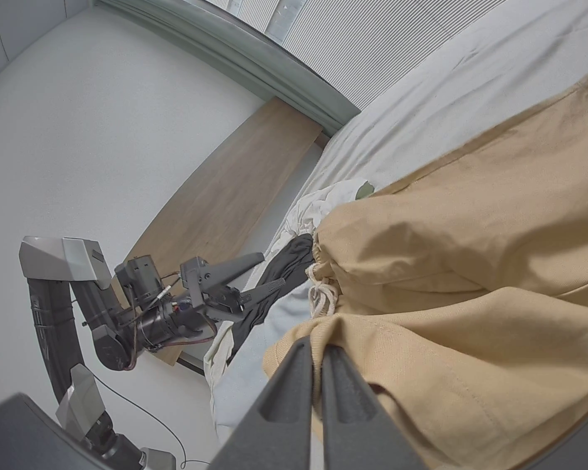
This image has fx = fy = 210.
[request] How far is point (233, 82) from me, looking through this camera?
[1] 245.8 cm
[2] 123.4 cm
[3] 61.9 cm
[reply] [2] 123.4 cm
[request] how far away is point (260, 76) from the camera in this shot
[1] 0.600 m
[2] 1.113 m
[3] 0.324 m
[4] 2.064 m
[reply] [2] 1.113 m
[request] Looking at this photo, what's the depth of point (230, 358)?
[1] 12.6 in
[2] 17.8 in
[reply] [2] 17.8 in
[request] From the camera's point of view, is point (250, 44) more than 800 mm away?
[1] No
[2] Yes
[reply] [2] Yes
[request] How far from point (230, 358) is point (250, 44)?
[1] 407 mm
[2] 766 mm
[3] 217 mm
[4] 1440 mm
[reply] [4] 1440 mm
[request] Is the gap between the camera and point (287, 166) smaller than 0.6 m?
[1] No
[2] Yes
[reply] [1] No
